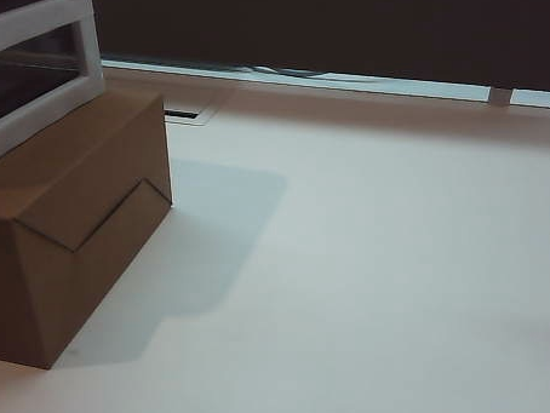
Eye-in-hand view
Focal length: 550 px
Input: Looking from the camera, how much further away is the surface at (427, 246) than the box at pixel (29, 248) (inches)? Use a full sentence.
Output: The offset in depth of the surface at (427, 246) relative to the box at pixel (29, 248) is 5.2 inches.
Input: Which sits in front relative to the camera, the surface at (435, 204) or the surface at (78, 150)? Use a full sentence.
Output: For the surface at (435, 204) versus the surface at (78, 150), closer to the camera is the surface at (78, 150).
Input: distance from camera to the surface at (473, 229) (inches)? Use a full sentence.
Output: Measured from the camera, the surface at (473, 229) is 15.9 inches away.
